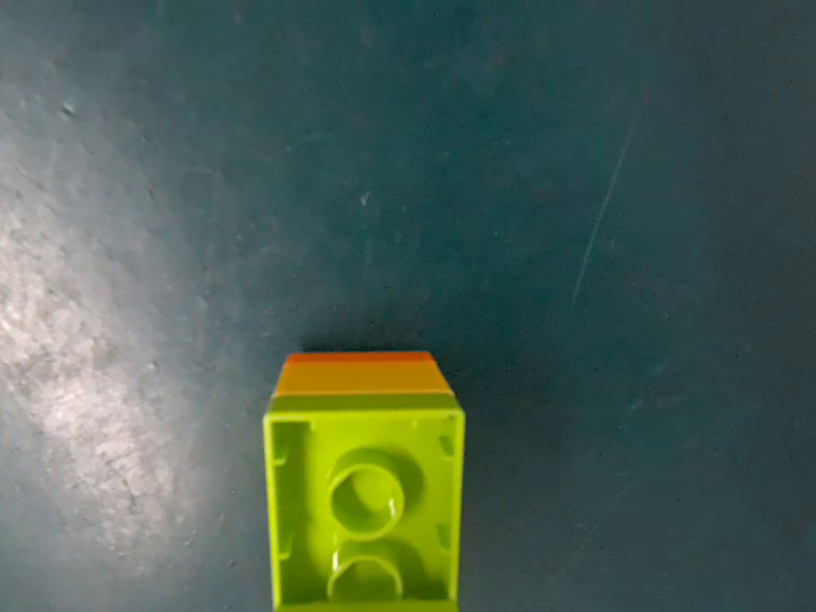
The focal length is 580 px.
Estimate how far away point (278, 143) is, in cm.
12.2
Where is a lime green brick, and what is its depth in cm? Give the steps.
Position in the image: (360, 453)
Edges: (269, 501), (460, 497)
Apparent size = sqrt((460 - 269)^2 + (501 - 497)^2) = 191 px
Real size: about 3.3 cm
Depth = focal length * real size / apparent size = 580 * 3.3 / 191 = 10.0 cm
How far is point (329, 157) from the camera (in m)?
0.12
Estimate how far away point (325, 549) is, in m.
0.10
